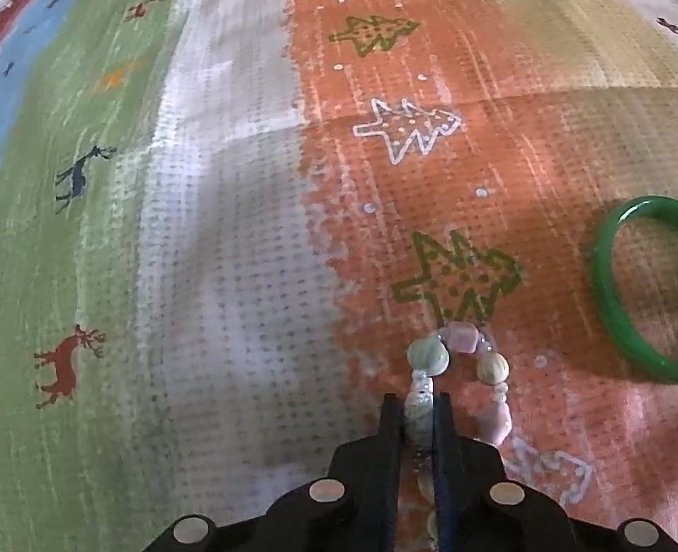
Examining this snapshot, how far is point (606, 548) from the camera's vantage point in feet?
0.168

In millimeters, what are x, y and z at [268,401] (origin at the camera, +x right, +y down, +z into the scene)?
(-21, 35, 121)

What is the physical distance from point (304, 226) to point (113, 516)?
0.115m

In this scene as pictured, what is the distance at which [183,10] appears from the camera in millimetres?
227

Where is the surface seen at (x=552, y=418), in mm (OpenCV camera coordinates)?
(61, 41, 111)

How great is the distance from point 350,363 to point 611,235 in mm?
100

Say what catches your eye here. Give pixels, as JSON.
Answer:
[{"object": "beaded bracelet", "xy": [464, 360]}]

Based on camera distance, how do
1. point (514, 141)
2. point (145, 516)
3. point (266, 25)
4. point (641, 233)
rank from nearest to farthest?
point (145, 516) → point (641, 233) → point (514, 141) → point (266, 25)

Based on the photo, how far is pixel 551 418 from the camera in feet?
0.362

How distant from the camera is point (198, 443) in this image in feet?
0.382

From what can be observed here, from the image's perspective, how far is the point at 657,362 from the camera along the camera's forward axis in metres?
0.108

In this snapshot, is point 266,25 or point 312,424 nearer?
point 312,424

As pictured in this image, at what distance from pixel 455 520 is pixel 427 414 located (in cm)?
4.2

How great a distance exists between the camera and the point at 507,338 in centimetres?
12.3

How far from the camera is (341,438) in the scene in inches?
4.49

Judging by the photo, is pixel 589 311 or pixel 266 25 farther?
pixel 266 25

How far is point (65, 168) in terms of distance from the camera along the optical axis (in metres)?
0.176

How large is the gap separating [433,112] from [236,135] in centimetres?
8.0
